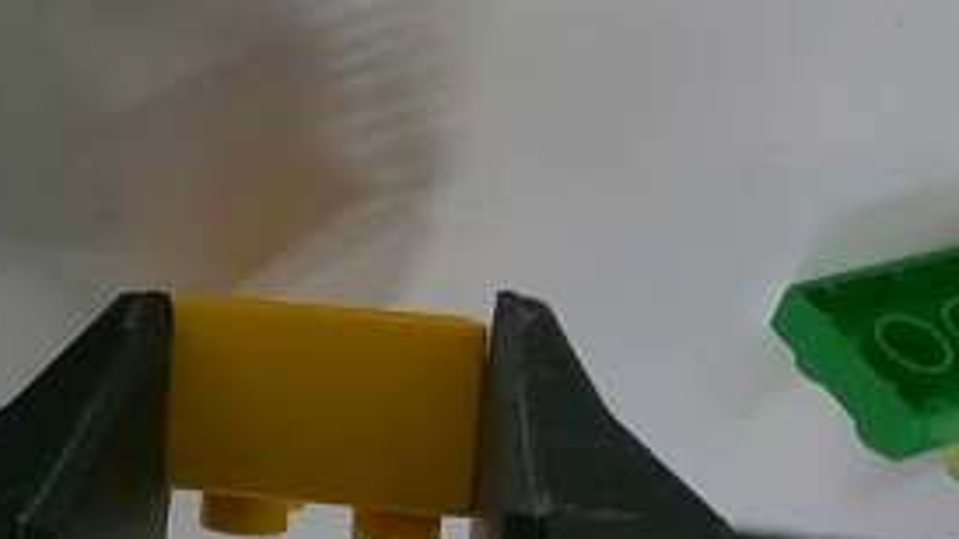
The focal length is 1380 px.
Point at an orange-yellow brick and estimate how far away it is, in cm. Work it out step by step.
Pixel: (334, 404)
Edges: (318, 501), (334, 309)
Apparent size = sqrt((334 - 318)^2 + (501 - 309)^2) = 193 px
Actual size ≈ 1.9 cm
Distance = focal length * actual size / apparent size = 1380 * 1.9 / 193 = 13.6 cm
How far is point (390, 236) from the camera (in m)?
0.177
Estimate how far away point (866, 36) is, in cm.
19.4
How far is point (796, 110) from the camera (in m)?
0.198
